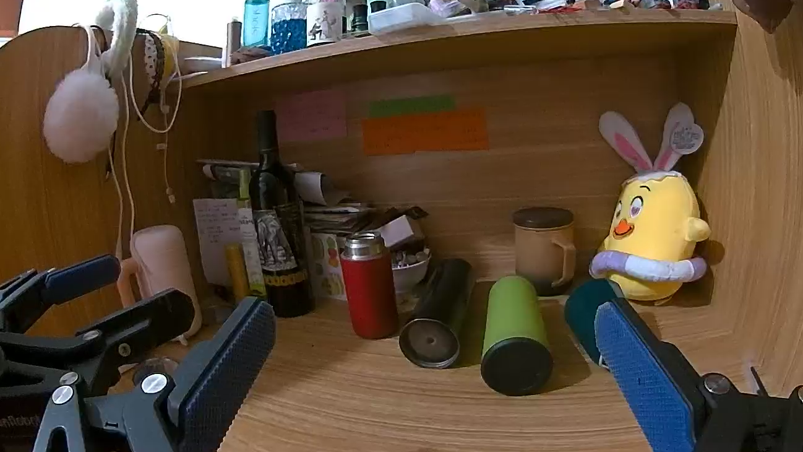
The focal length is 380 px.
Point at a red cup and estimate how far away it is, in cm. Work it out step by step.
Location: (366, 263)
Opposite edges: (344, 288), (393, 282)
Span in pixels = sqrt((393 - 344)^2 + (288 - 282)^2) = 49 px
True span ≈ 5.9 cm
Distance = focal length * true span / span in pixels = 380 * 5.9 / 49 = 45.8 cm
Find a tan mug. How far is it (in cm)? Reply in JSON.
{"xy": [160, 263], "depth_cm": 39.7}
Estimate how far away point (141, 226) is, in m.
0.440
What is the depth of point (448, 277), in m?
0.487
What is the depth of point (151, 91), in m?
0.430
